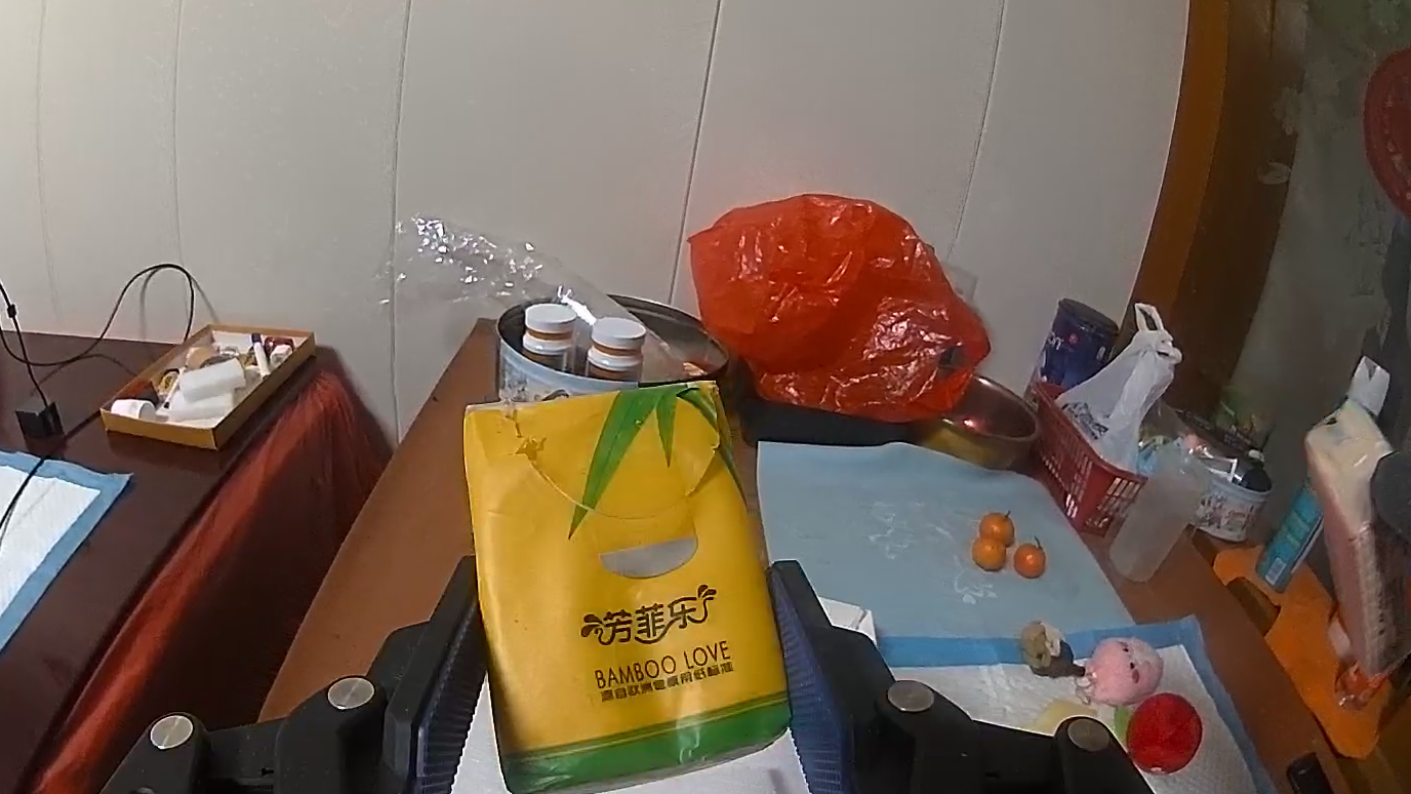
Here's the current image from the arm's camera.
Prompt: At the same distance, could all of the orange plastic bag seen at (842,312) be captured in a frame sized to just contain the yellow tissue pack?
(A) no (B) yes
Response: A

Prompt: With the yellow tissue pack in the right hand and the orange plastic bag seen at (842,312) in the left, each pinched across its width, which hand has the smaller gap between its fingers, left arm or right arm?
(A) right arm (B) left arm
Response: A

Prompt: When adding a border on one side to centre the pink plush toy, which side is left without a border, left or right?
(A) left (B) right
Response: A

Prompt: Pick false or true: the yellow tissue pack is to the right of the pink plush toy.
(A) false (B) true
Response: A

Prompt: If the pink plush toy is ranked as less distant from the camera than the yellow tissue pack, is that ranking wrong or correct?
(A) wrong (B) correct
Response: A

